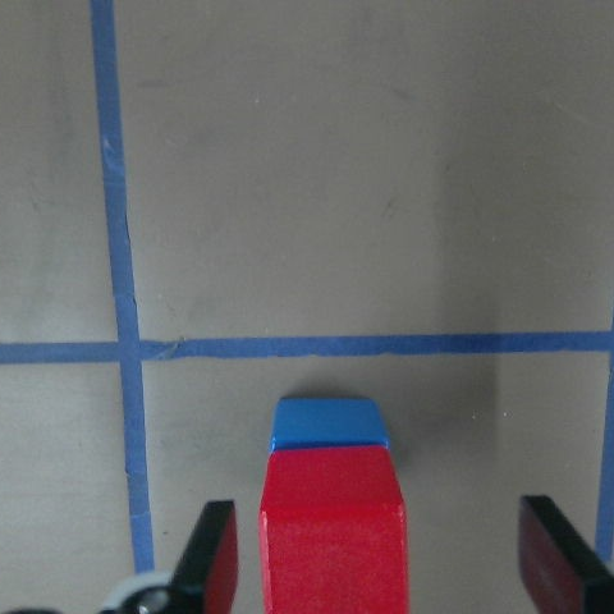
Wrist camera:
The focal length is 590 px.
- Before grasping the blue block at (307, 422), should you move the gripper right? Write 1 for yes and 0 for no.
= 0
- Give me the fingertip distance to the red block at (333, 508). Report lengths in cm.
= 3.9
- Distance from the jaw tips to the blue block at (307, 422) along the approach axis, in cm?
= 9.8
